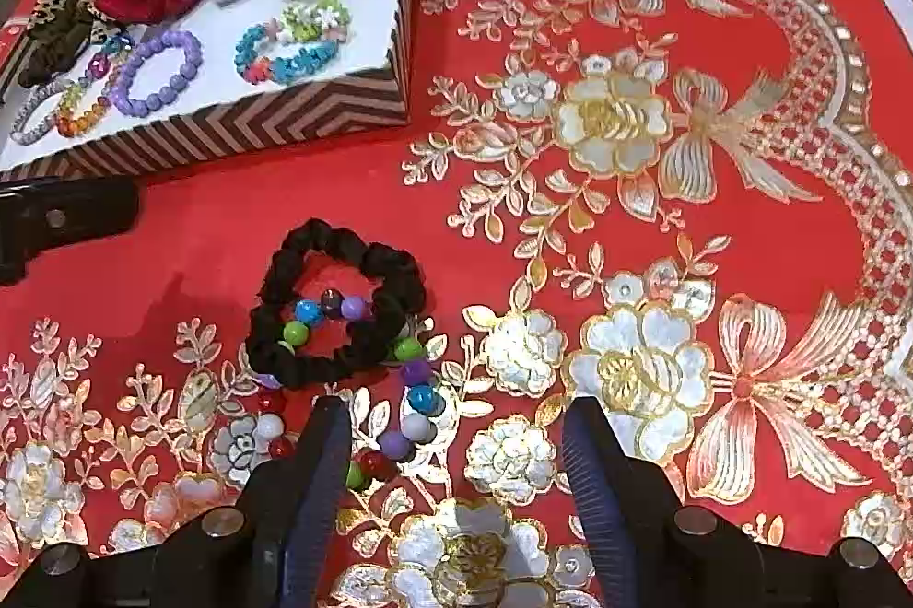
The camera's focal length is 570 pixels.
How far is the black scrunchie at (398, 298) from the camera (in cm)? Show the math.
Physical span ≈ 5.7 cm
Edge pixels: (307, 386), (364, 241)
Span in the image = √((364 − 307)² + (386 − 241)²) = 156 px
Depth = focal length × physical span / span in the image = 570 × 5.7 / 156 = 20.8 cm
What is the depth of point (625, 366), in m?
0.18
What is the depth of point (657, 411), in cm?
17.0
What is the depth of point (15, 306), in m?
0.25
